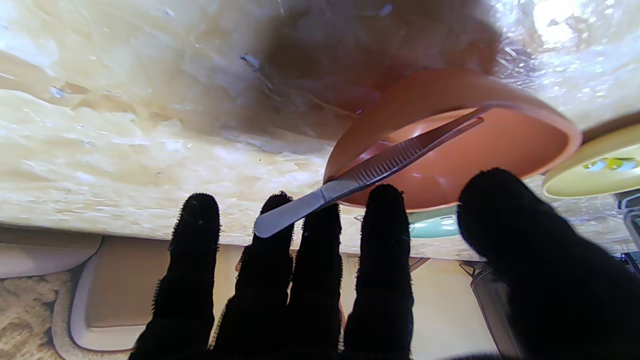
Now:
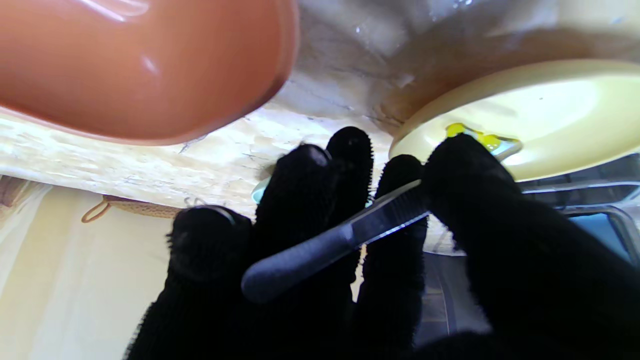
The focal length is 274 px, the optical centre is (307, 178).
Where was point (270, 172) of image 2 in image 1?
[411, 209]
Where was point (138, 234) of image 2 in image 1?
hidden
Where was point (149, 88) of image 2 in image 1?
[426, 174]
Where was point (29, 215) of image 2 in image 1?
hidden
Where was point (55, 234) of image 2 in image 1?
[224, 284]
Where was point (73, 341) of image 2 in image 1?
out of view
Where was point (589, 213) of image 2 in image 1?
out of view
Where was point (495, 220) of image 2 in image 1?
on the gripper
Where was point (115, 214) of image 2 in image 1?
hidden
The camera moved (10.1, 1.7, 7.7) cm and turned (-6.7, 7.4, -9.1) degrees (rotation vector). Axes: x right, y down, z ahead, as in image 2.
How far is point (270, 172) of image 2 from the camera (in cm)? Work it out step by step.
Match in image 1: (411, 209)
Lens distortion: small
Without the rotation = (411, 209) rotated by (6.7, -7.4, 9.1) degrees = (368, 189)
Parallax in x = 368 - 270 = 98 px
Pixels from centre = 368 - 307 = 61 px
Depth = (focal length × move right - pixels from centre × move ahead) / parallax = (274 × 10.1 - 61 × 7.7) / 98 = (2767.4 - 469.7) / 98 = 2297.7 / 98 = 23.4 cm
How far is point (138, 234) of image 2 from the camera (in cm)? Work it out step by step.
Match in image 1: hidden, so can't triangulate
Depth by eye ≈ 37.1 cm
